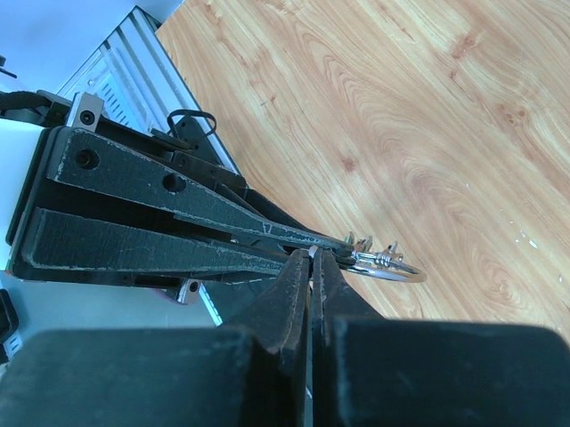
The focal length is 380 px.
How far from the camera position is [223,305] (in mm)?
475

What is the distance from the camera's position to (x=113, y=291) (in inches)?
21.97

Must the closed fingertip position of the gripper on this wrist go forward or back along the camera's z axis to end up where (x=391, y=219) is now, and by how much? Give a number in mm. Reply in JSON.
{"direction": "forward", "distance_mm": 249}

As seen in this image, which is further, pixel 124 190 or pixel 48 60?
pixel 48 60

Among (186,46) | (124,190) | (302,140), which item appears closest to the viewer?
(124,190)

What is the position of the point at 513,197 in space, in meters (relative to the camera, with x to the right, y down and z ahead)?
(0.219, -0.015, 0.349)

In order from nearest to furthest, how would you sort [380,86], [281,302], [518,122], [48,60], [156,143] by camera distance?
[281,302], [156,143], [518,122], [380,86], [48,60]

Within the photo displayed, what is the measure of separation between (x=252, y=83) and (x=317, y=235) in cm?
36.9

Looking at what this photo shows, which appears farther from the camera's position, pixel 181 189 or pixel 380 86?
pixel 380 86

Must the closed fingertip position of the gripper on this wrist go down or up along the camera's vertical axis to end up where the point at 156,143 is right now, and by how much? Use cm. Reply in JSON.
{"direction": "up", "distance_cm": 5.1}

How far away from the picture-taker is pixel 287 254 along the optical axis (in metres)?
0.17

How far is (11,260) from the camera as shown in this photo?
0.14 meters

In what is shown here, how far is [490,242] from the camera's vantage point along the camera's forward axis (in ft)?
1.17

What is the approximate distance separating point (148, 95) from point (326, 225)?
0.33 m

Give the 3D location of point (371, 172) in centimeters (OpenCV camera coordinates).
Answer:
(9.5, -4.5, 41.1)

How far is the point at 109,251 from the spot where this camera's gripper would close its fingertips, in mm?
72

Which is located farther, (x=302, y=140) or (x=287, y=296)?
(x=302, y=140)

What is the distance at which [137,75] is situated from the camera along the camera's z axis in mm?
570

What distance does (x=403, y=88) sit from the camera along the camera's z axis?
40.2 cm

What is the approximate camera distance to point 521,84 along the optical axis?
35.2 cm

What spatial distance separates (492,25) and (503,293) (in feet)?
0.87

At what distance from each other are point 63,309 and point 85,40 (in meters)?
0.41

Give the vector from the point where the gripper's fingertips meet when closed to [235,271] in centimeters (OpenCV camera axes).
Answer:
(-2.6, 0.9, 2.2)

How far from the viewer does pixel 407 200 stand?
15.46 inches

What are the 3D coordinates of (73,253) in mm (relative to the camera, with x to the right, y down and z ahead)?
(-78, 15, 146)

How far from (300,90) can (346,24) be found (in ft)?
0.30

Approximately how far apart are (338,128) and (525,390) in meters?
0.42
